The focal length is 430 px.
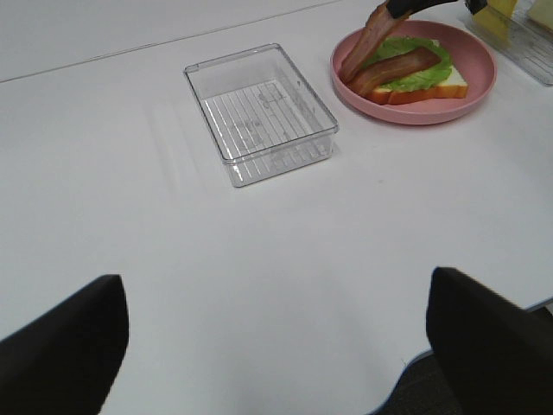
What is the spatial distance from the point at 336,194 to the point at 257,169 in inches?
3.59

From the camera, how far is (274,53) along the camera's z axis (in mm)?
574

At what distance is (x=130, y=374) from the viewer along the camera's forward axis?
35.1 centimetres

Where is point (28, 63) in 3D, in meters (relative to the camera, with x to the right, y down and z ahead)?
(-0.382, -0.195, 0.670)

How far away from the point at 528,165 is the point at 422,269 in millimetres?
190

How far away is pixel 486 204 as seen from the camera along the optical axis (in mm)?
443

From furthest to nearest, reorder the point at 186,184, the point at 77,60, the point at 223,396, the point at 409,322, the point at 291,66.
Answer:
the point at 77,60 → the point at 291,66 → the point at 186,184 → the point at 409,322 → the point at 223,396

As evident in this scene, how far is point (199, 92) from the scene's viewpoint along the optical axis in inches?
22.82

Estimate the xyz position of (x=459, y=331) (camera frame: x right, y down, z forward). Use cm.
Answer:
(4.4, 3.4, 10.3)

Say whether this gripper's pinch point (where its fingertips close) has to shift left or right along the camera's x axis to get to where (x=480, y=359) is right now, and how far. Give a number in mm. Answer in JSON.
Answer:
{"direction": "right", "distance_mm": 46}

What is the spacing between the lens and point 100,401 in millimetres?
104

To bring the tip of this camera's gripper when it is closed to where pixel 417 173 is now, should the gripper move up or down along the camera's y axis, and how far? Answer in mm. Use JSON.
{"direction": "up", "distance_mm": 49}

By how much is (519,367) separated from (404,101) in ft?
1.640

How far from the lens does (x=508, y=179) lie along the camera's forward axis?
0.463 m

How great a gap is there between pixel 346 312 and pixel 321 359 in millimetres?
46

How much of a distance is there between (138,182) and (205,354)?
0.220 metres

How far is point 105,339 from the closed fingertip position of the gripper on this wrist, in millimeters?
44

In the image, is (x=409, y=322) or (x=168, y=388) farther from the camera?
(x=409, y=322)

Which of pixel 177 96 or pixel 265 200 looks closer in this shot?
pixel 265 200

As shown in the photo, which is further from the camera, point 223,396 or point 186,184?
point 186,184

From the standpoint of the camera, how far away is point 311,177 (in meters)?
0.482

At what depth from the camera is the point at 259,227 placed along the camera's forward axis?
0.441 m

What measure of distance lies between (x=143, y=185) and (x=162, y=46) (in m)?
0.296

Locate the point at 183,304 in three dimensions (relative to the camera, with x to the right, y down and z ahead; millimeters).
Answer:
(-83, 105, 389)

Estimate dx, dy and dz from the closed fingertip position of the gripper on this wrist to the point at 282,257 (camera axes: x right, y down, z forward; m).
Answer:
(0.007, 0.035, 0.295)

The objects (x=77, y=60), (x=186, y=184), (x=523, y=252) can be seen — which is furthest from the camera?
(x=77, y=60)

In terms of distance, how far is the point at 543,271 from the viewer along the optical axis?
390 millimetres
